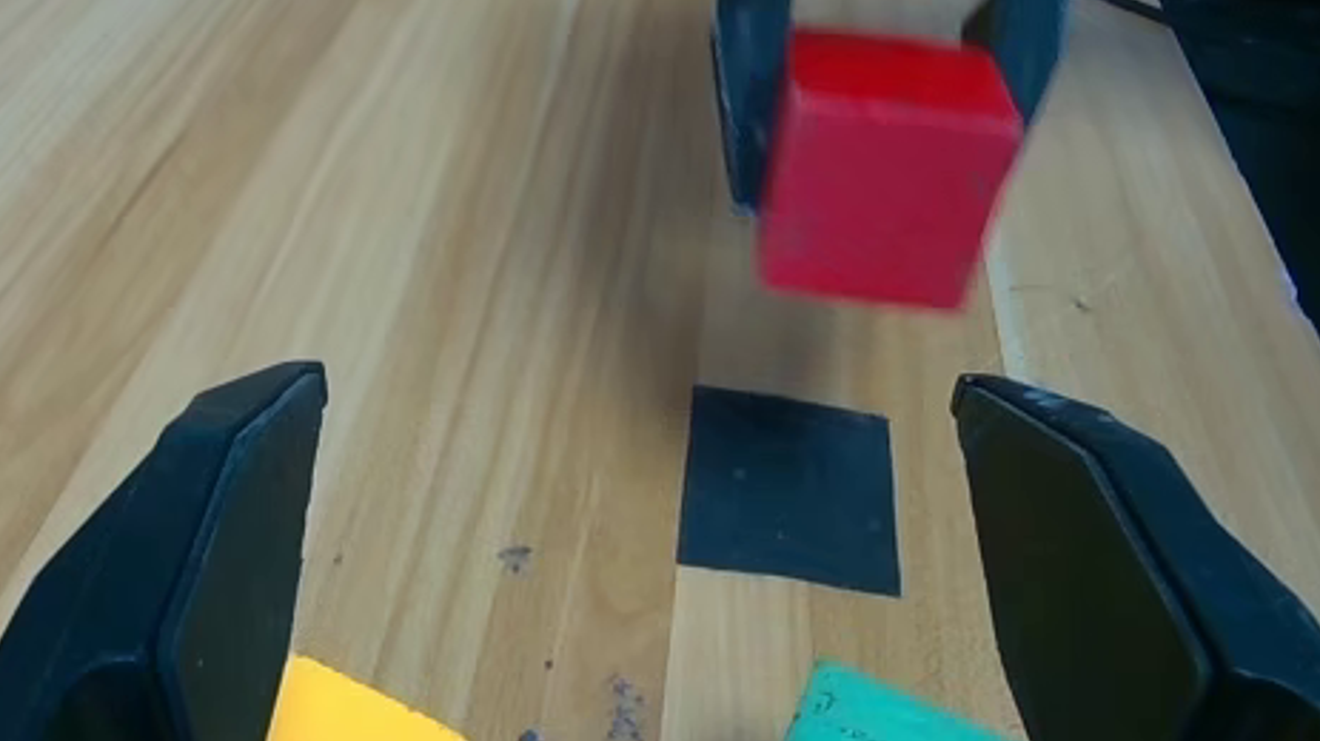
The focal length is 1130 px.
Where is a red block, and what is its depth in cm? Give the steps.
Location: (899, 132)
Edges: (872, 300), (912, 41)
Size in pixels = √((912 − 872)² + (300 − 41)²) = 262 px
Actual size ≈ 5.3 cm
Depth = focal length × actual size / size in pixels = 1130 × 5.3 / 262 = 22.9 cm
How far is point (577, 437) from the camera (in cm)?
28.4
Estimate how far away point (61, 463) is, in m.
0.27
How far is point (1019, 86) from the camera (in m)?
0.23
